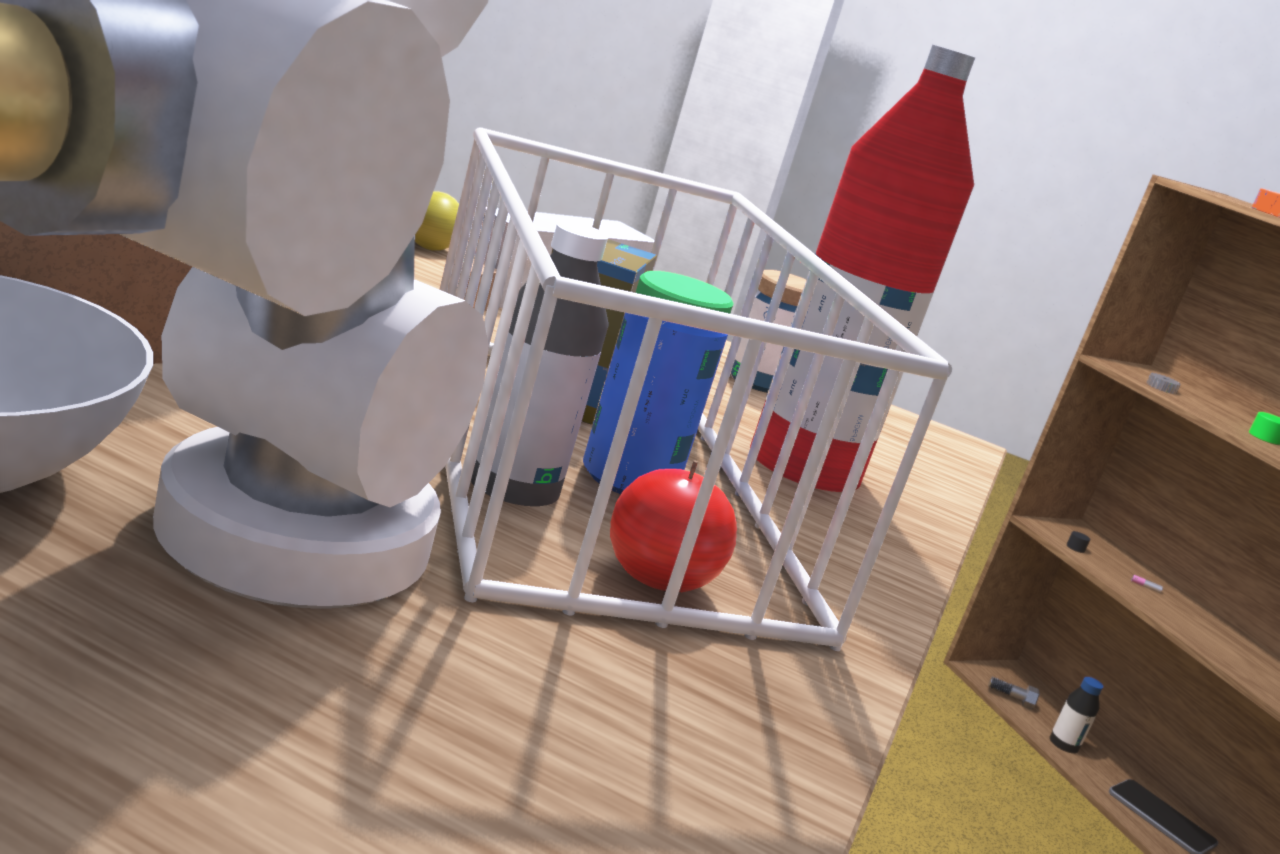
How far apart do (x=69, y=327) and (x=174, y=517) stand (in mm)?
159

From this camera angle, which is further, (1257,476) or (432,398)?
(1257,476)

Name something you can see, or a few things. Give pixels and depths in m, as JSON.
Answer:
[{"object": "bottle", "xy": [881, 256], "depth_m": 0.815}]

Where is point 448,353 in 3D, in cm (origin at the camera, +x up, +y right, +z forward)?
(3.4, -8.7, 55.2)

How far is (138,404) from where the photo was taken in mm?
692

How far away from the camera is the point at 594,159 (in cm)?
89.3

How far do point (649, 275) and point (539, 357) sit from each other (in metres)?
0.211

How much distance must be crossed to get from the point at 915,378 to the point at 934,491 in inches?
98.92

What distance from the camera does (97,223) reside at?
344 millimetres

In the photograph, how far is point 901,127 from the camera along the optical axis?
2.641ft

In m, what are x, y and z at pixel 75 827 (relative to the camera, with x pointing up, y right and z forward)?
(-0.130, -0.184, 0.394)

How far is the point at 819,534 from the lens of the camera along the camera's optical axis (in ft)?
2.614

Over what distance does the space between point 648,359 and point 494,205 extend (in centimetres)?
23.7

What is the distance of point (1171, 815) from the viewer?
177.8 cm

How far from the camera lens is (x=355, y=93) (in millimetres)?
367

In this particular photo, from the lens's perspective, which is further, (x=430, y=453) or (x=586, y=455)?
(x=586, y=455)

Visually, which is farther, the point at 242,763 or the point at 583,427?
the point at 583,427

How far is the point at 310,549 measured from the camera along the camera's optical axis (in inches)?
21.01
